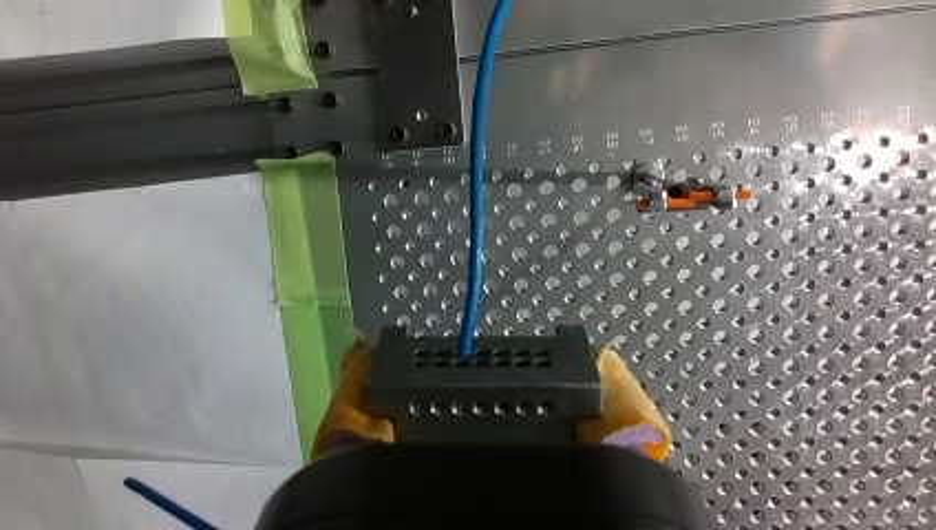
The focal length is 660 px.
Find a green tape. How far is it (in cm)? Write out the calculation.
Position in the image: (263, 27)
Edges: (232, 50), (306, 38)
Size in the image = √((306 - 232)² + (50 - 38)²) = 75 px
Physical size ≈ 4.8 cm
Depth = focal length · physical size / size in the image = 660 · 4.8 / 75 = 42.2 cm
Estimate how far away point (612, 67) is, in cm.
39.0
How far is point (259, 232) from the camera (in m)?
0.442
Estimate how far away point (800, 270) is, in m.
0.397
